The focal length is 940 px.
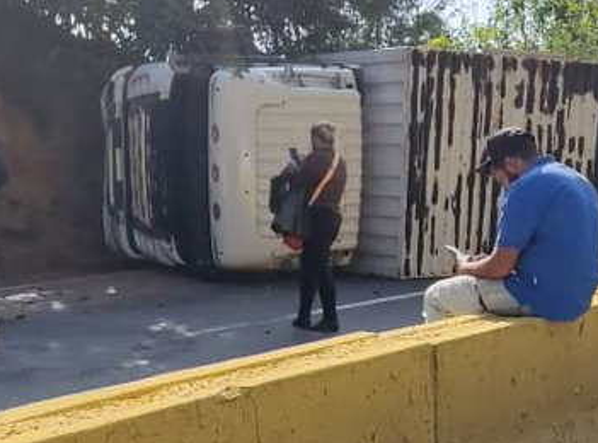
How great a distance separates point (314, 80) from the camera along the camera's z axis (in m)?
9.55

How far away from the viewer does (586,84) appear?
11131mm

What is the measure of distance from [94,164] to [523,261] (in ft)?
31.1

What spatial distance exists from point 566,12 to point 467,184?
17.0 meters

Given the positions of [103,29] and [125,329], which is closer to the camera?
[125,329]

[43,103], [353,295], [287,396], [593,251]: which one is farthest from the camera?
[43,103]

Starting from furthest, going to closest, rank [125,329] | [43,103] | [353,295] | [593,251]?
[43,103] → [353,295] → [125,329] → [593,251]

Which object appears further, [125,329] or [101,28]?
[101,28]

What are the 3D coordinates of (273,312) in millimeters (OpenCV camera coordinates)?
(-230, 821, 8604)

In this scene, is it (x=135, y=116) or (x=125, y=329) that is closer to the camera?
(x=125, y=329)

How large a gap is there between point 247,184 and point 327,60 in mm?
2087

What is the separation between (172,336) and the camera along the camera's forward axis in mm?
7681

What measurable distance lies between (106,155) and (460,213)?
4409 millimetres

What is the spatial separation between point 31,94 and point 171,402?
10785 millimetres

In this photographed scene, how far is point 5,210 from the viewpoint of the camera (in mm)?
11822

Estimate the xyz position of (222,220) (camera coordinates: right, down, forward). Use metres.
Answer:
(-0.76, -0.01, 9.39)

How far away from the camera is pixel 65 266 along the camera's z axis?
11.8 m

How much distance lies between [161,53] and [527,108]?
18.2 ft

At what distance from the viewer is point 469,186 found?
10262 millimetres

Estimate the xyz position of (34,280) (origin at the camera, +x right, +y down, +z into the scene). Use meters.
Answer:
(-3.02, 0.66, 10.90)

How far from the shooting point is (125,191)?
11009mm

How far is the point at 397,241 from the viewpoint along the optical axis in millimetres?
9935

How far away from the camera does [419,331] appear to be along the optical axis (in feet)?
12.6
